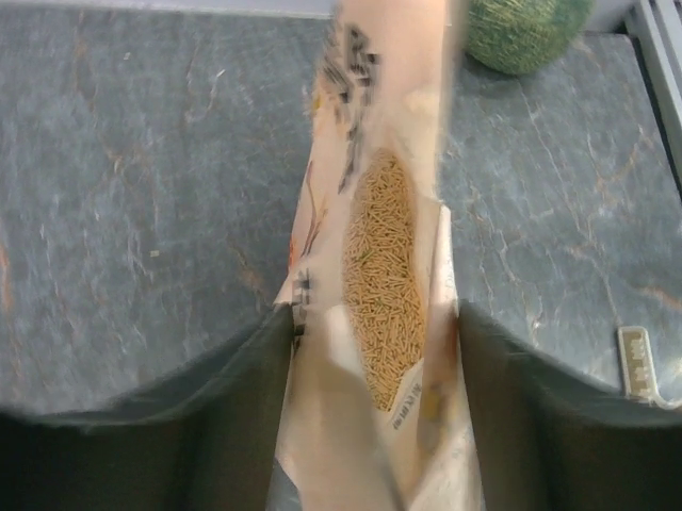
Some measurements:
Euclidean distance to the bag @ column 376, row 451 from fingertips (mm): 42
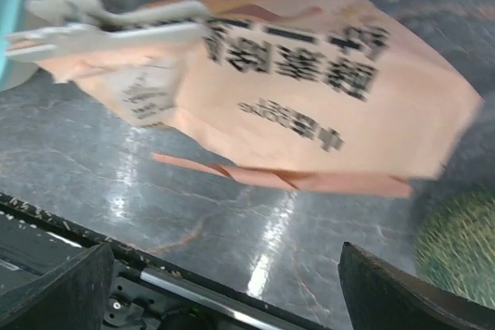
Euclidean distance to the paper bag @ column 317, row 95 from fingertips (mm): 119
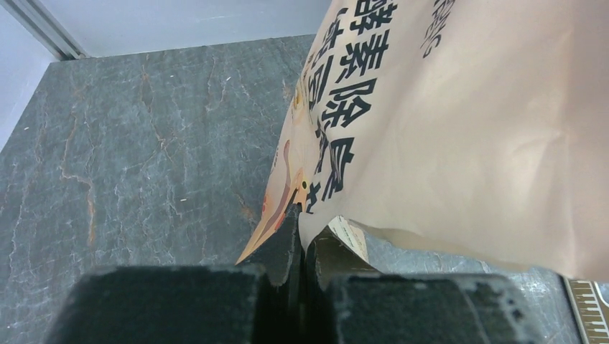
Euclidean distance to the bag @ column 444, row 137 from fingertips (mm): 87
